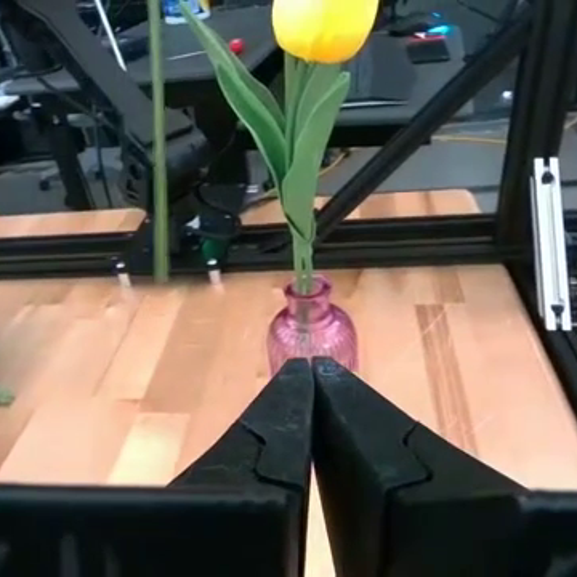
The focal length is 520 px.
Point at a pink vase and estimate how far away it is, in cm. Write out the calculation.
Location: (308, 334)
Endpoints: (270, 325), (351, 321)
Apparent size = √((351 - 270)² + (325 - 321)²) = 81 px
Actual size ≈ 5.3 cm
Depth = focal length · actual size / apparent size = 520 · 5.3 / 81 = 34.0 cm
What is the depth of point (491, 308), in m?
0.481
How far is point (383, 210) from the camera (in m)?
0.644
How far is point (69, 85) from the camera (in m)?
0.894
